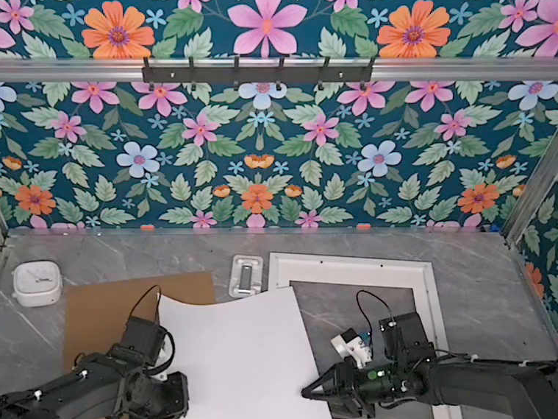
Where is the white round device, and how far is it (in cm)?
(34, 283), 109.4 cm
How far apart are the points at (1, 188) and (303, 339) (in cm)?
72.6
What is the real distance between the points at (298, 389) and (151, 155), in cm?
55.3
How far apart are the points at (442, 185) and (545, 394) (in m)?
0.737
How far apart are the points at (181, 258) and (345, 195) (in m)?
0.387
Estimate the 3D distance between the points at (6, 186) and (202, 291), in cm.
48.5
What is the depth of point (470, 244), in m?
1.206
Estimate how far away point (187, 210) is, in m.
1.216
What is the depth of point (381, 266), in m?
1.132
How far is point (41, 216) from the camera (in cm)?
123.5
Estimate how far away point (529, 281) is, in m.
1.195
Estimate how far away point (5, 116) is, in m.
1.032
